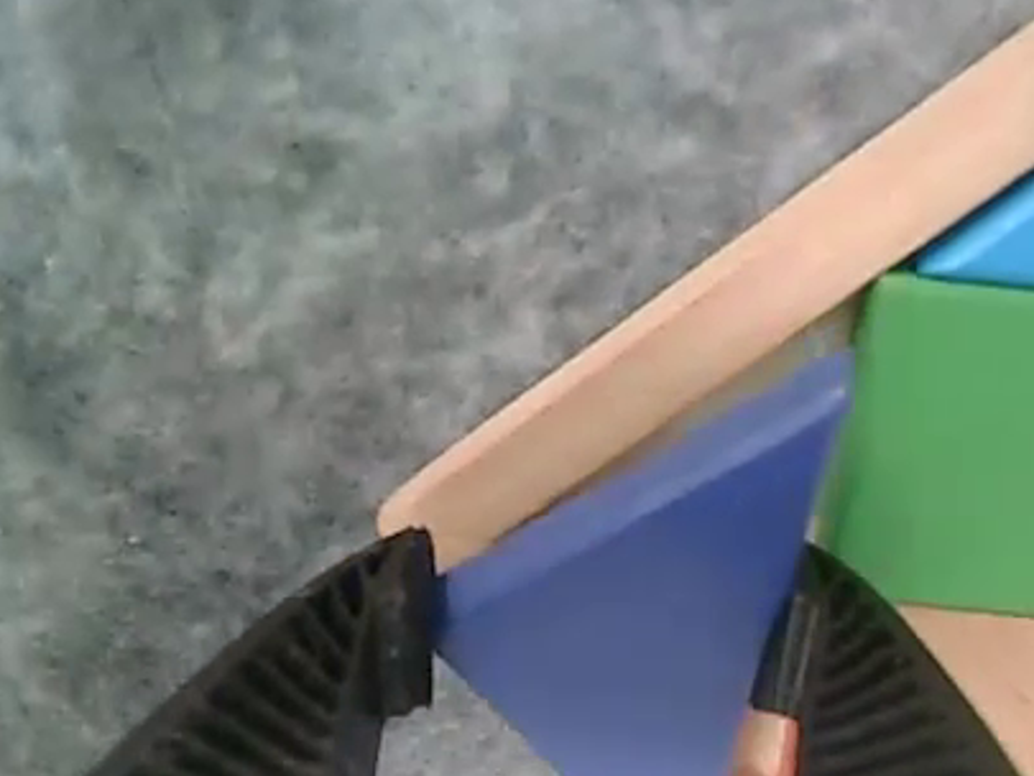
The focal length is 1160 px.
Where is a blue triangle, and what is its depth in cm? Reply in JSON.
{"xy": [614, 621], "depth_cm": 11.9}
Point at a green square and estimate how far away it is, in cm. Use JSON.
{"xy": [1022, 419], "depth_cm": 12.3}
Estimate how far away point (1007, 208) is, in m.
0.119
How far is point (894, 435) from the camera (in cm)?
12.4
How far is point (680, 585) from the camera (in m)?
0.116
